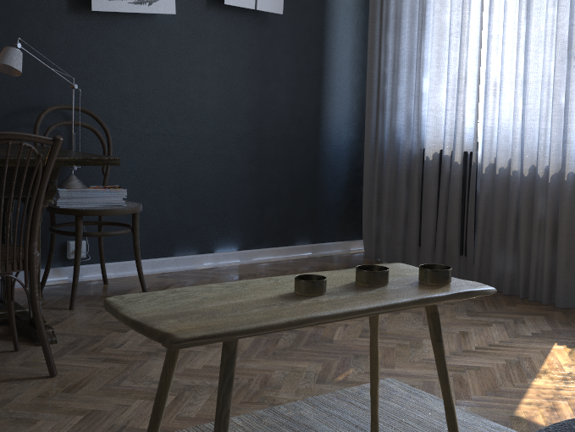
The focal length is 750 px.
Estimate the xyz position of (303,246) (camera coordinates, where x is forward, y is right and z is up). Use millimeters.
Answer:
(4870, 106, -199)

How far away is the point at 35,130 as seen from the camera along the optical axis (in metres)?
3.67

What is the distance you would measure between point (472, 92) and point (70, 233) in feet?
7.40

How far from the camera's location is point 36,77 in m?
3.81

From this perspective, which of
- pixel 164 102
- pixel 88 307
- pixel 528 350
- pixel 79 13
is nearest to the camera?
pixel 528 350

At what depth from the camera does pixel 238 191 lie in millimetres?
4566

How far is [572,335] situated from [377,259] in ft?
5.92

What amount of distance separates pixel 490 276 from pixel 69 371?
229 centimetres

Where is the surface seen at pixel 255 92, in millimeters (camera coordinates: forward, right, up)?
(4552, -194, 749)

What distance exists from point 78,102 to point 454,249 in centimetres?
220

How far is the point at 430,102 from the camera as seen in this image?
4338 millimetres

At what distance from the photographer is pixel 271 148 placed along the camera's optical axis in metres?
4.67

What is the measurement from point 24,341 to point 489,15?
2.76 metres

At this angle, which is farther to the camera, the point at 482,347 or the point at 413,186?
the point at 413,186

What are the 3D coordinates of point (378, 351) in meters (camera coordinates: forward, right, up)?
(1.78, 0.21, -0.32)

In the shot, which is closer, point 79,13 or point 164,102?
point 79,13

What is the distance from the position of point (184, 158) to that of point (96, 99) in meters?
0.60

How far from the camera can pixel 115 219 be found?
13.6 feet

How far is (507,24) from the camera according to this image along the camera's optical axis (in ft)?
12.6

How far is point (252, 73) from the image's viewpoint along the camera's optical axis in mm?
4523

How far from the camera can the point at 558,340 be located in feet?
10.3

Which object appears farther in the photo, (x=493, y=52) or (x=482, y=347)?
(x=493, y=52)

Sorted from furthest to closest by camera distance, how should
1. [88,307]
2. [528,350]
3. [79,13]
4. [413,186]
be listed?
[413,186], [79,13], [88,307], [528,350]
